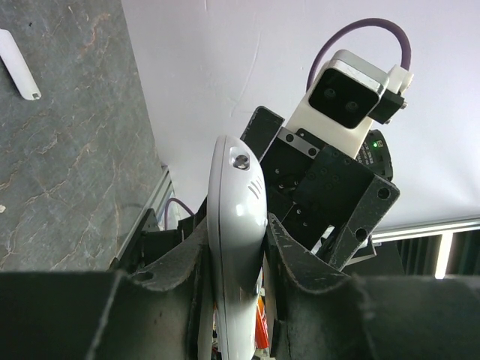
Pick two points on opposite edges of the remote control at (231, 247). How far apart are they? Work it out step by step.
True size ~ 1.9 cm
Edge pixels: (210, 247), (261, 247)
Apparent size = 261 - 210 = 51 px
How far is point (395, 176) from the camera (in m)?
0.806
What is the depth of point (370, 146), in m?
0.274
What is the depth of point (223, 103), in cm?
70.7
